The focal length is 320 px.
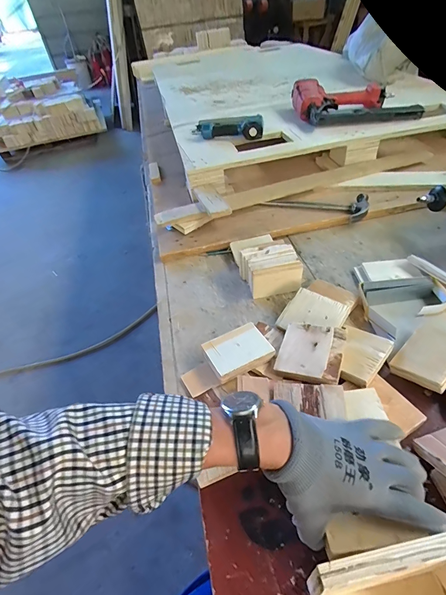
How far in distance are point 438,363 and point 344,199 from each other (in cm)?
49.7

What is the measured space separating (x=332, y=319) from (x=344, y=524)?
10.74 inches

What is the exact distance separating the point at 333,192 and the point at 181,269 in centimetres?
43.4

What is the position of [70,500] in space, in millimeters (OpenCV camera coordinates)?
(-123, 164, 261)

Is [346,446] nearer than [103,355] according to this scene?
Yes

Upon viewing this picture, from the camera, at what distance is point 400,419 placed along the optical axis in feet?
1.305

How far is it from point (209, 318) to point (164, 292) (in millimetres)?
120

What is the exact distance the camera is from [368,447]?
1.052ft

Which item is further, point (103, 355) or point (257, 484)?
point (103, 355)

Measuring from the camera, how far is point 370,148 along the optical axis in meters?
0.833

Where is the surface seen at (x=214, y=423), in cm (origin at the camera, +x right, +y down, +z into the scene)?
(-0.8, 11.3, 29.0)

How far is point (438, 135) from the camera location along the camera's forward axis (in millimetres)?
955

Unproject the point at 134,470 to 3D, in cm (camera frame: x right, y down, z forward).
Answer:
(-7.4, 14.3, 26.7)

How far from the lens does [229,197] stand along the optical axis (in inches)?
30.42

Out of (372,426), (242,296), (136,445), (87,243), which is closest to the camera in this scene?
(136,445)

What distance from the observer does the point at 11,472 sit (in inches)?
9.55

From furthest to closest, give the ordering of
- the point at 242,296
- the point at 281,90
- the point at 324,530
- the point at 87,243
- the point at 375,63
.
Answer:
the point at 87,243 → the point at 281,90 → the point at 375,63 → the point at 242,296 → the point at 324,530

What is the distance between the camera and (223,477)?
0.383 meters

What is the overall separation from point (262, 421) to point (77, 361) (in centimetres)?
122.1

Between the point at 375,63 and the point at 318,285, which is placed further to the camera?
the point at 375,63

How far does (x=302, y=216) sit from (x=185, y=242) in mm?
274

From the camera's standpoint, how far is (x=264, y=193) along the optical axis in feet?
2.538

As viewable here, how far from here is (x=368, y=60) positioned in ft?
3.602
